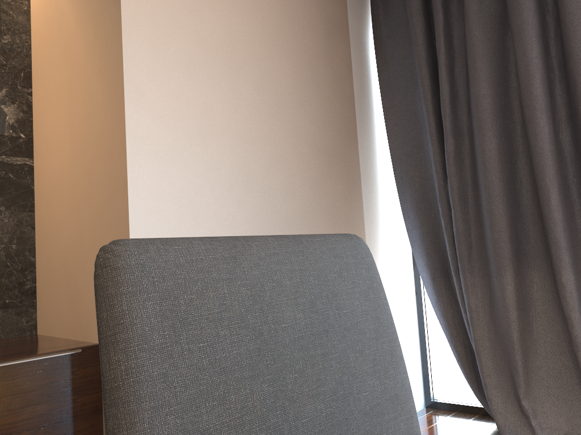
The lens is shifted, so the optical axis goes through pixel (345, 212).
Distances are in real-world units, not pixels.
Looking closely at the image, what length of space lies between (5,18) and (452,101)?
2194mm

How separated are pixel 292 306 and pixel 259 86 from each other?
180cm

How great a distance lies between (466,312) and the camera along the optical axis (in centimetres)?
258

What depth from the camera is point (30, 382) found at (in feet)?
5.31

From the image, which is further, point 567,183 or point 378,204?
point 378,204

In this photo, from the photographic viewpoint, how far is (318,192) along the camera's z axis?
7.98ft

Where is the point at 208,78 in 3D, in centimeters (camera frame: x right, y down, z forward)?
(-54, -53, 198)

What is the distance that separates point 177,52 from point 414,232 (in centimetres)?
160

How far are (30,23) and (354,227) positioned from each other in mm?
1856

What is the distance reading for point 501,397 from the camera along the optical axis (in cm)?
229

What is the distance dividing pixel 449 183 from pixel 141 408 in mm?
2345

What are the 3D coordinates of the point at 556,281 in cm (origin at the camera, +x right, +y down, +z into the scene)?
(94, 30, 221)

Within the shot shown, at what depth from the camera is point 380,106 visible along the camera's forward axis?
9.76 feet

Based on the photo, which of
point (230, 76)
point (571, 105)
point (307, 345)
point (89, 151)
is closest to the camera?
point (307, 345)

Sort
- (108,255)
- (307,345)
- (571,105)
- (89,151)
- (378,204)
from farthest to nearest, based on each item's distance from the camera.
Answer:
(378,204) → (571,105) → (89,151) → (307,345) → (108,255)

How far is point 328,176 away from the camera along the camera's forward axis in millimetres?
2508

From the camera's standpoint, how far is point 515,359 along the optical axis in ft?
7.41

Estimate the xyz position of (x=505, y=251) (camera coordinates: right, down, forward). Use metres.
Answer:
(0.76, 0.19, 2.37)

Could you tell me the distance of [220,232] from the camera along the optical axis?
76.4 inches

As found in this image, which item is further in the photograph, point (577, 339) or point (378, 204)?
point (378, 204)

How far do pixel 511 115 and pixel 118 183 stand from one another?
6.04 ft

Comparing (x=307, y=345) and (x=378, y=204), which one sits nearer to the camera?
(x=307, y=345)

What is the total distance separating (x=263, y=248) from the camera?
1.82ft
